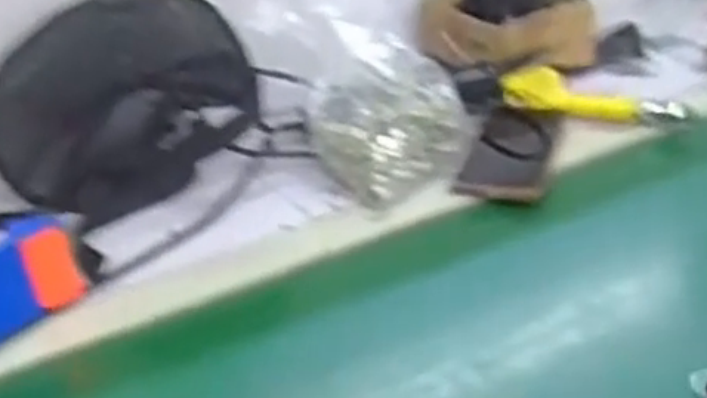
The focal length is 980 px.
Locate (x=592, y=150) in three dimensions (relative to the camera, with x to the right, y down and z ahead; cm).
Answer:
(21.3, -4.3, 87.6)

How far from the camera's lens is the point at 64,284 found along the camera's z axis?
714 millimetres

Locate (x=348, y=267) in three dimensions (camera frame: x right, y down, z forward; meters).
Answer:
(-0.004, 0.055, 0.791)

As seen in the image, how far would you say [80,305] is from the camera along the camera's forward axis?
71.9 cm

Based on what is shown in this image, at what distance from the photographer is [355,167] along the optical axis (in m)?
0.849

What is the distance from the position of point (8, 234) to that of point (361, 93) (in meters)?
0.338

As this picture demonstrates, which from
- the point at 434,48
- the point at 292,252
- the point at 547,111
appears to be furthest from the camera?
the point at 434,48

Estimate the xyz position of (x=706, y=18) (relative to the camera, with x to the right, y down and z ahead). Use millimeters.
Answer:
(440, -225, 1229)

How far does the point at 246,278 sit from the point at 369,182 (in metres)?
0.149

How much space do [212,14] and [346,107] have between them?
146 mm

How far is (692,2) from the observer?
4.116 feet

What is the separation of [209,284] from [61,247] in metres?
0.115

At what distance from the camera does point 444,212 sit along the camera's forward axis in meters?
0.821

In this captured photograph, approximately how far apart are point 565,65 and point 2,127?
0.559 metres

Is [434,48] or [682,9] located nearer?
[434,48]

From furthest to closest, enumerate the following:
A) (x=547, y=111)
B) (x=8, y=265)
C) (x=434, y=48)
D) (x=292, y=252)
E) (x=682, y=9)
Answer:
1. (x=682, y=9)
2. (x=434, y=48)
3. (x=547, y=111)
4. (x=292, y=252)
5. (x=8, y=265)

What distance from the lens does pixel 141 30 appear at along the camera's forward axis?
2.810 feet

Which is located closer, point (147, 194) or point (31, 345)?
point (31, 345)

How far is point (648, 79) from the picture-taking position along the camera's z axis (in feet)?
3.438

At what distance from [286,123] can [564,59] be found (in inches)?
11.89

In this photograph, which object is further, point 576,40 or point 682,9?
point 682,9

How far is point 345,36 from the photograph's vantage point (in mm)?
904

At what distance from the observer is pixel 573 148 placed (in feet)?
2.914
